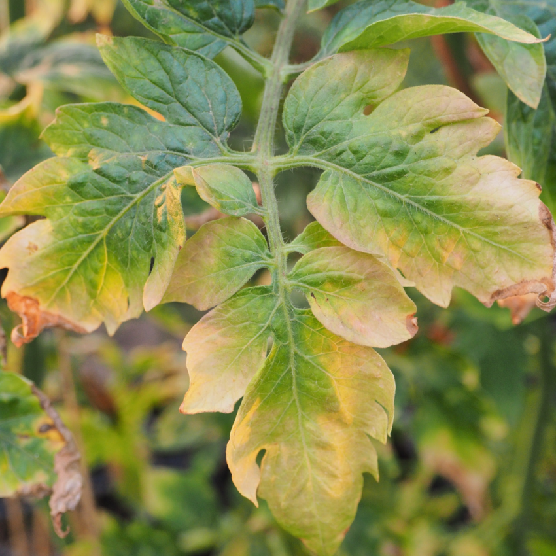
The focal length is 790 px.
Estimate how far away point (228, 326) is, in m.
0.217
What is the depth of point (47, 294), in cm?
22.3
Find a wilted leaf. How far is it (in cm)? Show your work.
Position in the image: (356, 296)
Edges: (301, 260), (413, 334)
Size in the image = √((413 - 301)² + (334 - 260)²) = 134 px
True size ≈ 3.7 cm
Distance = focal length · true size / size in the image = 790 · 3.7 / 134 = 21.8 cm
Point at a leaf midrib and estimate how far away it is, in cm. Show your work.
Position in the image: (407, 201)
Edges: (297, 158), (533, 262)
Size in the image = √((533 - 297)² + (262 - 158)²) = 258 px
True size ≈ 7.3 cm
Distance = focal length · true size / size in the image = 790 · 7.3 / 258 = 22.4 cm
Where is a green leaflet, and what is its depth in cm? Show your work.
Position in the image: (417, 181)
Edges: (297, 79), (551, 291)
Size in the image = √((551 - 297)² + (291 - 79)²) = 331 px
True size ≈ 9.1 cm
Distance = focal length · true size / size in the image = 790 · 9.1 / 331 = 21.7 cm
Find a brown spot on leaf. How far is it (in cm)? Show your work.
Position in the image: (34, 319)
Edges: (8, 306), (84, 333)
Size in the image = √((84 - 8)² + (333 - 306)²) = 81 px
True size ≈ 2.3 cm
Distance = focal length · true size / size in the image = 790 · 2.3 / 81 = 22.4 cm
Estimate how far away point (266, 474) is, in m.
0.223
